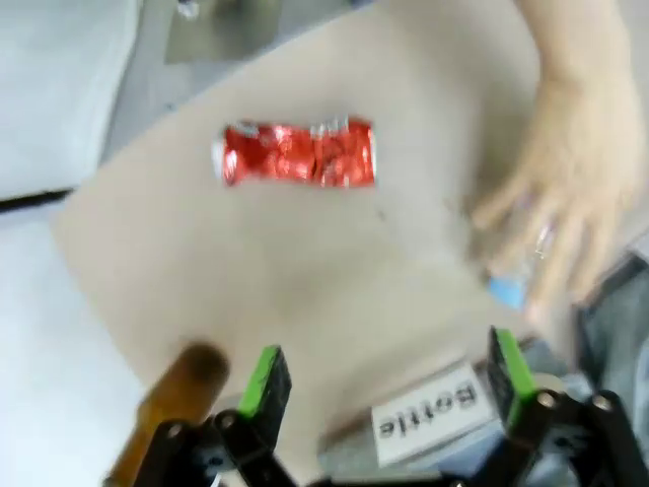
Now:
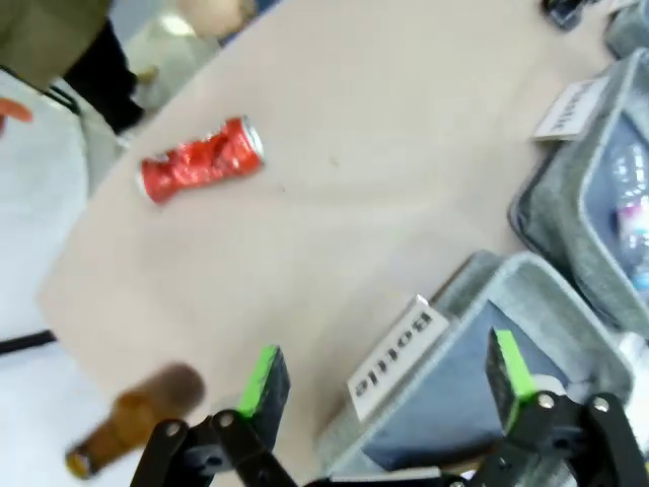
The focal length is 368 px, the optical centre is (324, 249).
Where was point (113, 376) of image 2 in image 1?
[132, 334]
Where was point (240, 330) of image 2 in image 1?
[287, 336]
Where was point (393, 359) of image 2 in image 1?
[428, 419]
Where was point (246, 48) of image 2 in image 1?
[391, 14]
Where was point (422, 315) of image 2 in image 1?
[468, 388]
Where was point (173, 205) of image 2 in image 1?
[248, 182]
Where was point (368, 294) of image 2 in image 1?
[424, 342]
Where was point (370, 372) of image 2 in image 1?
[400, 419]
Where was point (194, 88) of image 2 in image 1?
[310, 41]
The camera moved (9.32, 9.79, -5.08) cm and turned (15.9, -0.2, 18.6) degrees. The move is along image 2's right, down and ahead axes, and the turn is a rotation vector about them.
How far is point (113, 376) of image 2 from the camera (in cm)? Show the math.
In image 1: (132, 334)
Lens distortion: too large to triangulate
Estimated depth ≈ 36.1 cm
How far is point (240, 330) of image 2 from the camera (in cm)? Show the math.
In image 1: (287, 336)
Lens distortion: small
Without the rotation = (287, 336) rotated by (-15.9, 0.2, -18.6) degrees = (335, 461)
Shift in y = 461 - 330 = 131 px
Pixels from centre = 461 - 249 = 212 px
Depth = (focal length * move down - pixels from centre * move ahead) / shift = (368 * 9.79 - 212 * (-5.08)) / 131 = (3602.72 - (-1076.96)) / 131 = 4679.68 / 131 = 35.7 cm
